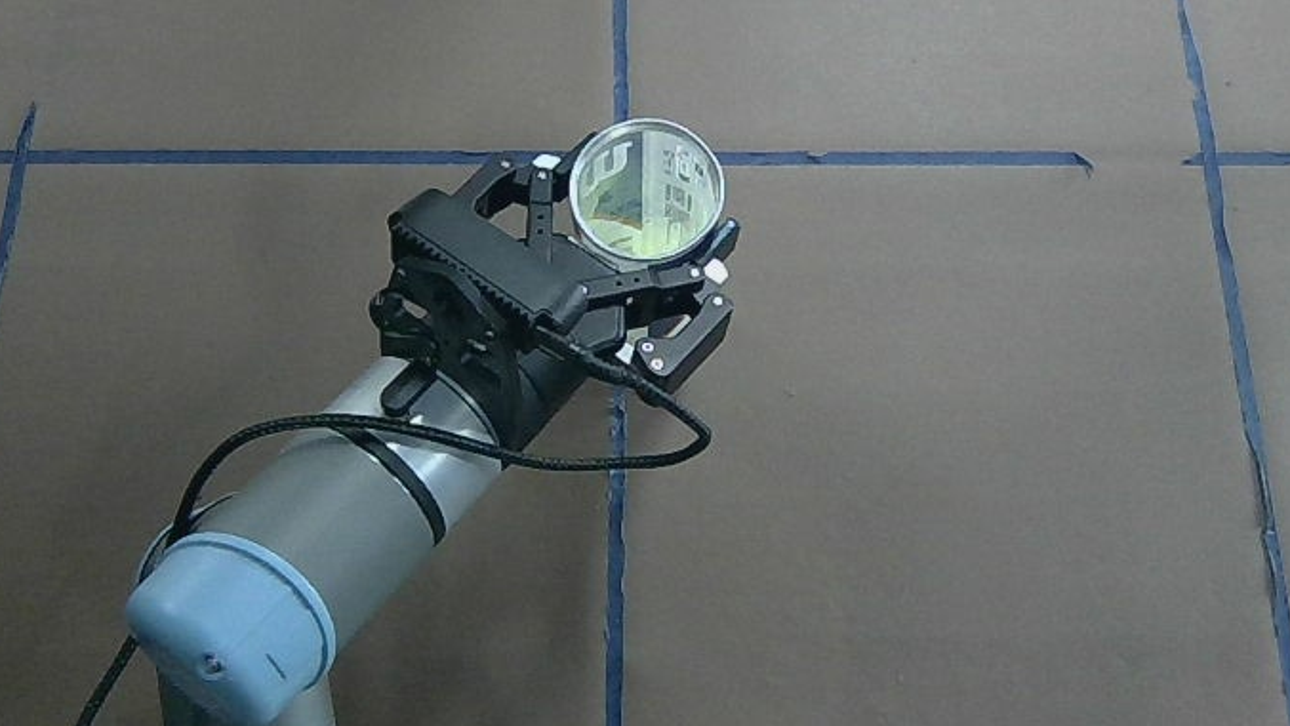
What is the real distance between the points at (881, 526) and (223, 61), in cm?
54.4
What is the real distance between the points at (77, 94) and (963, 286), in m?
0.610
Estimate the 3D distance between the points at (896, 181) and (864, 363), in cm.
13.2
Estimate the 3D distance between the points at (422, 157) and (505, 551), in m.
0.275
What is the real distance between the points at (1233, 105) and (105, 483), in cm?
77.8
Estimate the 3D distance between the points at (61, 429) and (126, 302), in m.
0.090
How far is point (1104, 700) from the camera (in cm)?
77.7
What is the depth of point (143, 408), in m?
0.829
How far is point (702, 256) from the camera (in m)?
0.655
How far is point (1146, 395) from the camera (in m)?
0.842
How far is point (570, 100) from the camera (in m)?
0.908
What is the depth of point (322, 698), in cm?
61.4
